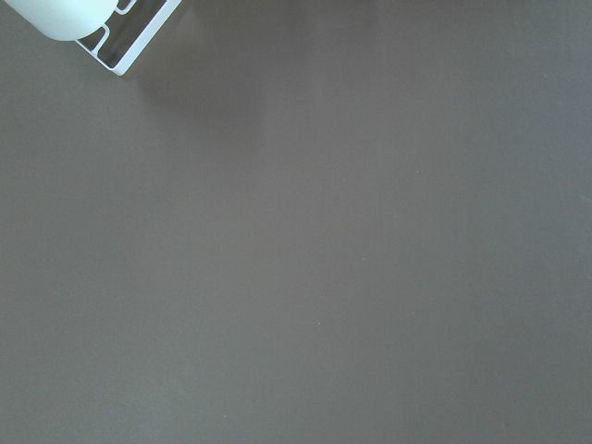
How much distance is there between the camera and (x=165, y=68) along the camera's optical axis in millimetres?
368

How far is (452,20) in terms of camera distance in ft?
1.122

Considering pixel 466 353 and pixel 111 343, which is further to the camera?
pixel 111 343

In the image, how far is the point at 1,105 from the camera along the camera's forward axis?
0.384m

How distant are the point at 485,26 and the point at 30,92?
38.9 centimetres

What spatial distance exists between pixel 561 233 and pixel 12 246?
1.514ft

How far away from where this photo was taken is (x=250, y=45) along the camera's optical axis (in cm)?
36.0

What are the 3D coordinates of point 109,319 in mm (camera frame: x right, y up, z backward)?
(-162, -82, -373)

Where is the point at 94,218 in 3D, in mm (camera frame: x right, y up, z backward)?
(-175, 5, -374)

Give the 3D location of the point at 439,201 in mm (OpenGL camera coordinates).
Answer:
(114, 19, -343)

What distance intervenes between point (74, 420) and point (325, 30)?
398mm

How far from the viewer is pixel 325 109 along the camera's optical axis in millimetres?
353

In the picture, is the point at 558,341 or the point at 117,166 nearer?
the point at 558,341

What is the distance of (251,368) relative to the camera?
0.360 meters

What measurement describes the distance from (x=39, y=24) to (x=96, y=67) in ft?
0.225

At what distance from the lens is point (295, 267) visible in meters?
0.356

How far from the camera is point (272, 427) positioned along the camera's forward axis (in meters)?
0.357

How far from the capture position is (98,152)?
0.374m

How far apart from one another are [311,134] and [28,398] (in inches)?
13.43

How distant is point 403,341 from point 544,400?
116 mm
